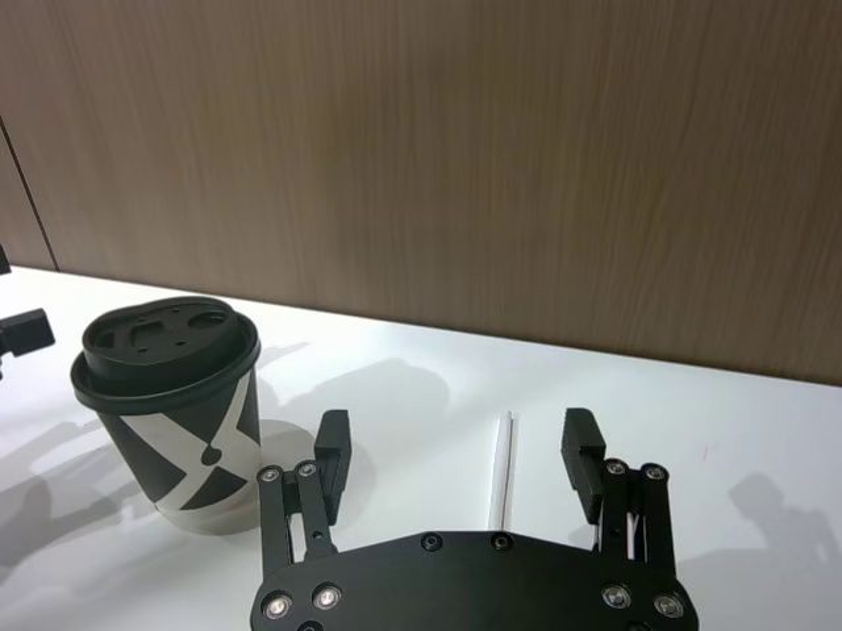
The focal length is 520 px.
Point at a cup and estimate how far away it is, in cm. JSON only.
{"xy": [178, 396], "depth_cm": 23.4}
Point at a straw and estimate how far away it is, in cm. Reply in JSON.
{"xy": [503, 466], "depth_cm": 32.0}
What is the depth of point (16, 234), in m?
0.604
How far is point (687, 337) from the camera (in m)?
0.395
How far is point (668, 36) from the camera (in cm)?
31.0
